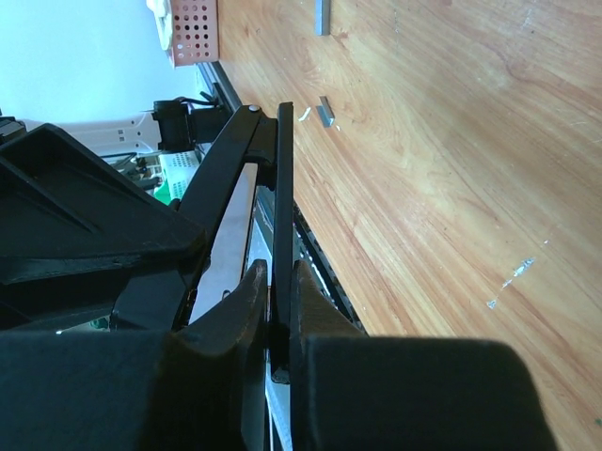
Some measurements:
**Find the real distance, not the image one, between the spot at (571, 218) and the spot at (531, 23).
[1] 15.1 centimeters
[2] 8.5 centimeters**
2

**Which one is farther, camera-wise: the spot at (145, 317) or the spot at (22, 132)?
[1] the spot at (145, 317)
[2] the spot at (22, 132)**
2

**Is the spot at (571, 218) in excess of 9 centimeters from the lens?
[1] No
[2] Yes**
2

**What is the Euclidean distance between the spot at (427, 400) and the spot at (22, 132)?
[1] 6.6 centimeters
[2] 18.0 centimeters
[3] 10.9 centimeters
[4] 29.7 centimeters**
2

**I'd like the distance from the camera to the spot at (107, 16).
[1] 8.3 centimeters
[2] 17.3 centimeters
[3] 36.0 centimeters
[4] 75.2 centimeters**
4

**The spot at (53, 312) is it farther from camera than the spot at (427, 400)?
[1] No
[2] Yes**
2

